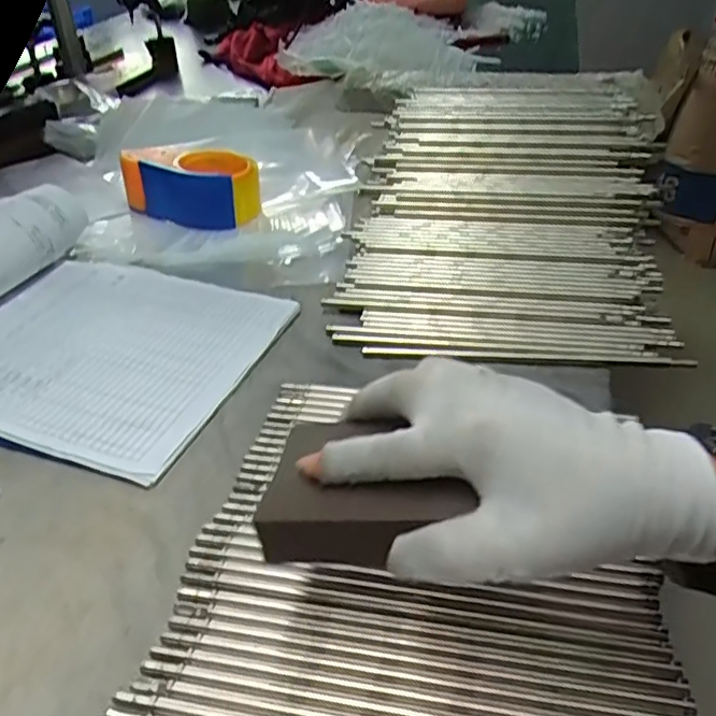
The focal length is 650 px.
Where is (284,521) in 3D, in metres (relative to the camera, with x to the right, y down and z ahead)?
(-0.029, 0.065, 0.258)

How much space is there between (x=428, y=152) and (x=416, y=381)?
44.8 centimetres

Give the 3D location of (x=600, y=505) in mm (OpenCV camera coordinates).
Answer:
(85, 52, 227)

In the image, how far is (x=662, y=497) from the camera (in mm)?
233

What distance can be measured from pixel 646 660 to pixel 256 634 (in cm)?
17.9

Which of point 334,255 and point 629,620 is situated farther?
point 334,255

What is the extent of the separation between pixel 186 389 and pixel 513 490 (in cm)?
29.6

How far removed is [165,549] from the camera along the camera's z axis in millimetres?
358

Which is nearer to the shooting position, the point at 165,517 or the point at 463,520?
the point at 463,520

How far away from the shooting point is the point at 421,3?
155.9 centimetres

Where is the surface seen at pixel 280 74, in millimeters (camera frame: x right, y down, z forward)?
(-138, -500, 1146)

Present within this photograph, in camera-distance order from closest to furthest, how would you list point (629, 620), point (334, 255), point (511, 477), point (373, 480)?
point (511, 477)
point (373, 480)
point (629, 620)
point (334, 255)

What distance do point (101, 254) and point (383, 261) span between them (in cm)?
29.0

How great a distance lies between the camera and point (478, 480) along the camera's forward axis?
9.44 inches

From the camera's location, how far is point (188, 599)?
1.082 ft

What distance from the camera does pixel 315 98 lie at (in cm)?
106.3

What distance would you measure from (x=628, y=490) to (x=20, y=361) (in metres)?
0.45

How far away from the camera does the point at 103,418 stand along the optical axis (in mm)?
444

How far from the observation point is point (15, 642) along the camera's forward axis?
1.047ft

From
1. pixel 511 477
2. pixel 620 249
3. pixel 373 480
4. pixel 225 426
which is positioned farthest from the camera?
pixel 620 249

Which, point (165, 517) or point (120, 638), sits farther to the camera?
point (165, 517)

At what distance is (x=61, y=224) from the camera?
2.013 ft
